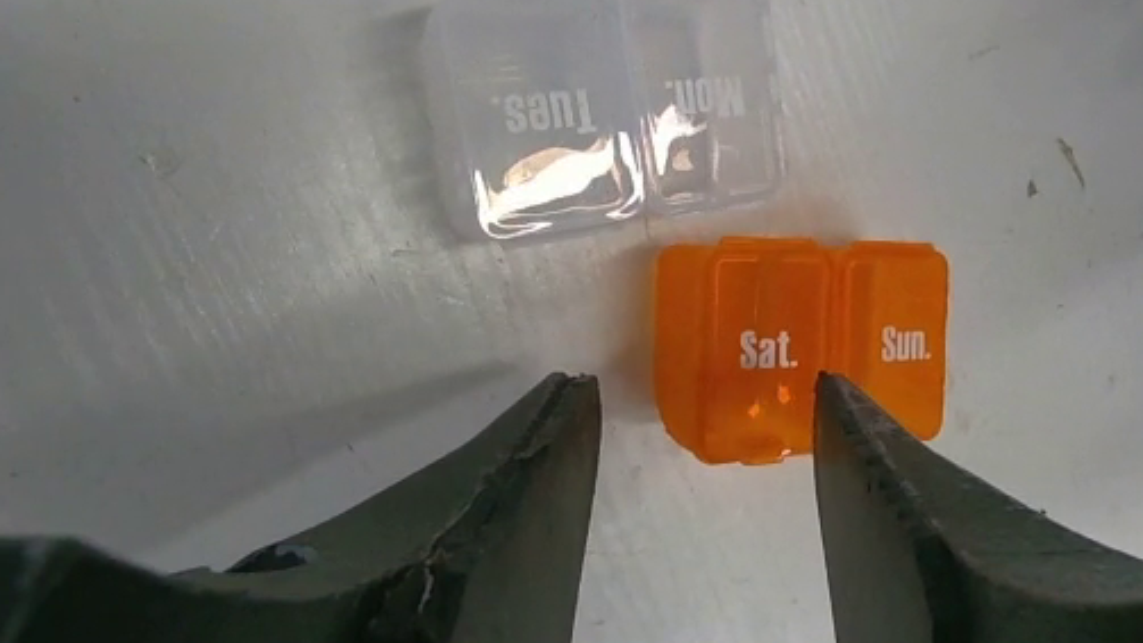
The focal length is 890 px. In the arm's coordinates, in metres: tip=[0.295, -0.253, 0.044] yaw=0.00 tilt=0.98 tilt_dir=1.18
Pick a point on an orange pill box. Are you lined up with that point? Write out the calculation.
Orange pill box: at (803, 346)
Spot straight below the gripper: (677, 388)
Error right in the picture ≈ 0.022 m
Error up in the picture ≈ 0.007 m
Picture right, in the arm's axes = (cos(yaw), sin(yaw)) = (cos(0.00), sin(0.00)) = (1.000, 0.000)
Picture up, in the arm's axes = (-sin(yaw), cos(yaw)) = (0.000, 1.000)
Move = error right × picture right + error up × picture up = 0.022 × (1.000, 0.000) + 0.007 × (0.000, 1.000) = (0.022, 0.007) m
New position = tip + move = (0.295, -0.253) + (0.022, 0.007) = (0.317, -0.246) m
Distance to move = √(0.022² + 0.007²) = 0.023 m
Lined up (within 0.02 m)? 0.023 ≥ 0.02, so no
